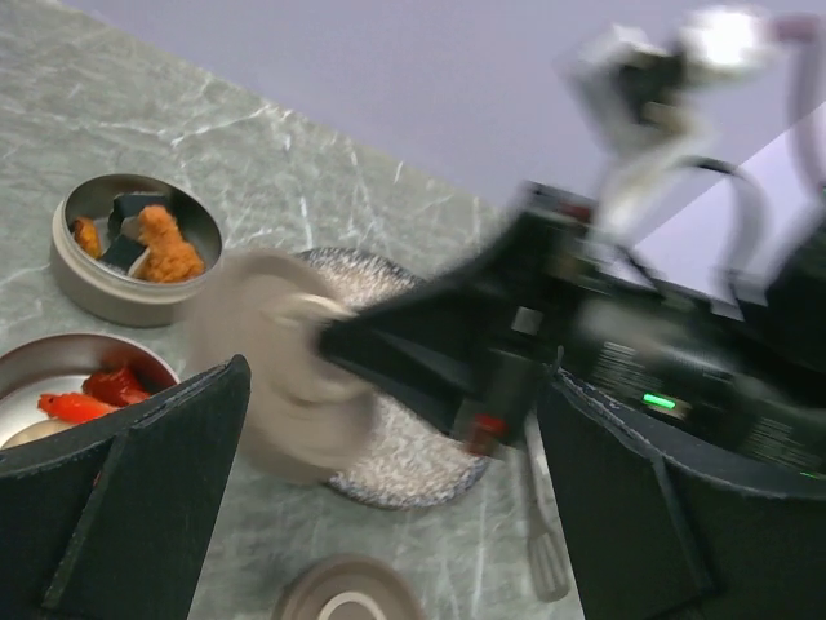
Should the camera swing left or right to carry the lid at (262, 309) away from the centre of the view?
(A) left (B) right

(B)

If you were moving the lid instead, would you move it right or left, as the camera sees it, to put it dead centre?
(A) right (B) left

(A)

